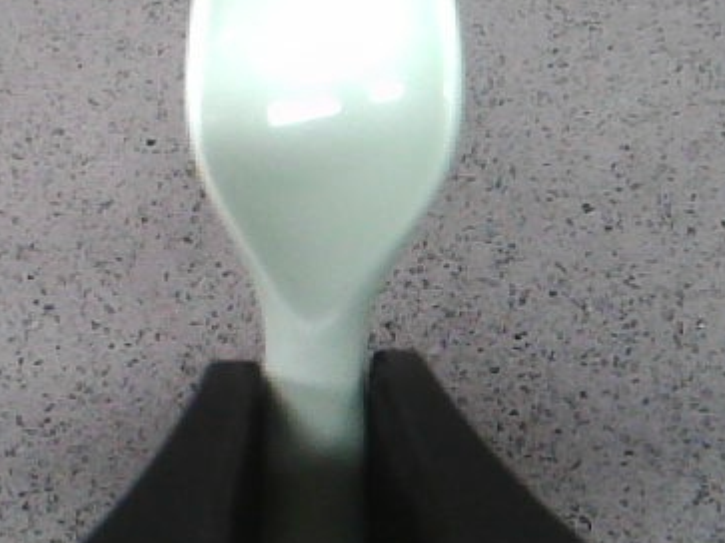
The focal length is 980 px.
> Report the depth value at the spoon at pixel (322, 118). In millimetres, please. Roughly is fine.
127mm
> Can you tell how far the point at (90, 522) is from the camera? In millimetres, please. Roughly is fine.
300mm
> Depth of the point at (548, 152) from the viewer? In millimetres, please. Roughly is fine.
337mm
